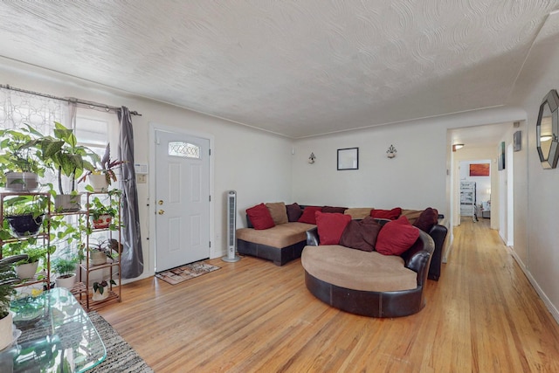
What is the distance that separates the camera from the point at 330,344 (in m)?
1.93

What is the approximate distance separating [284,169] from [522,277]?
442 cm

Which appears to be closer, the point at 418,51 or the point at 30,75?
the point at 418,51

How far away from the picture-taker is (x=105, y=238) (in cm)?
291

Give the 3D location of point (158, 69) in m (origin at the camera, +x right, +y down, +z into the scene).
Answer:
(-1.19, -1.15, 2.35)

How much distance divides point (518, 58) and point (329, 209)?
344cm

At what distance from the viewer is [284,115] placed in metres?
3.92

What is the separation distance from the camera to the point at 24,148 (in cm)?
202

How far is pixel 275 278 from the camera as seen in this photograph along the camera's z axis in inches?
131

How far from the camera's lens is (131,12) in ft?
5.13

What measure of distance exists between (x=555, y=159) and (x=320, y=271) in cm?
239

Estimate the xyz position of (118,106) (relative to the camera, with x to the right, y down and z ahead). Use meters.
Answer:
(-2.03, -1.01, 3.01)

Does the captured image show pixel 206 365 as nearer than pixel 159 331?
Yes

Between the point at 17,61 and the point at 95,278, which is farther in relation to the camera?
the point at 95,278

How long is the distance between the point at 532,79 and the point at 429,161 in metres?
1.83

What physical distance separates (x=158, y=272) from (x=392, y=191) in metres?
4.24

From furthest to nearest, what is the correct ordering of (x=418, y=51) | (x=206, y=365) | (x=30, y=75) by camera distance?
(x=30, y=75)
(x=418, y=51)
(x=206, y=365)

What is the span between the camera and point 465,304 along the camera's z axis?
8.41 ft

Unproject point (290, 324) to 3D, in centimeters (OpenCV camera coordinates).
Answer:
(10, 127, 220)

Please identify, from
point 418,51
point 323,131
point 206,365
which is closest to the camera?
point 206,365

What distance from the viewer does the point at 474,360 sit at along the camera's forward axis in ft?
5.68

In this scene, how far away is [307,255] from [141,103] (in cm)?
297

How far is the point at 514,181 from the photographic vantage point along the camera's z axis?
411 cm
